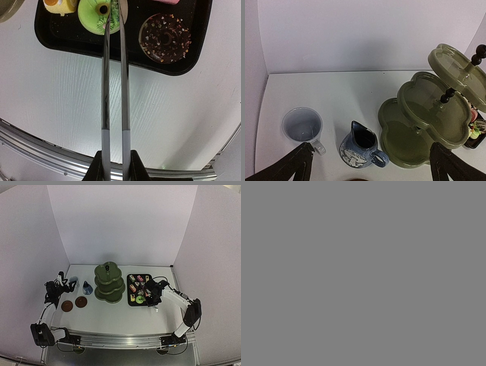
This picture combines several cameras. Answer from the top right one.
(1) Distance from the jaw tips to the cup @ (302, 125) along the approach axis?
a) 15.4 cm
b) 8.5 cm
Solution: a
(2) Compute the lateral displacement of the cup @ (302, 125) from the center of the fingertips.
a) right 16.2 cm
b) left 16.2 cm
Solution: b
